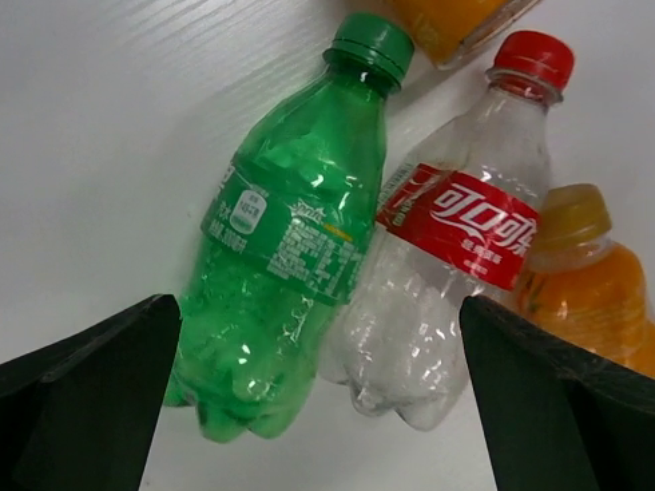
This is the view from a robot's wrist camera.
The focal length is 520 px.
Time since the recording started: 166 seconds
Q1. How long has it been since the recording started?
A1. 166 seconds

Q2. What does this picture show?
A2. Several plastic drink bottles, including a green one, a clear one with a red label and some orange ones, lie on a pale surface between two dark gripper fingers.

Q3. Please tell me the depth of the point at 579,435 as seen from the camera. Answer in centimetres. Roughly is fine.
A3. The picture puts the point at 579,435 at a depth of 8 centimetres.

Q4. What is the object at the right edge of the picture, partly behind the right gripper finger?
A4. An orange bottle

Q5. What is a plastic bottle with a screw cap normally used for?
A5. Holding drinks

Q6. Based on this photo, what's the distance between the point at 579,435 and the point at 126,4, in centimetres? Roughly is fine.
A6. From the point at 579,435 to the point at 126,4 it is 20 centimetres.

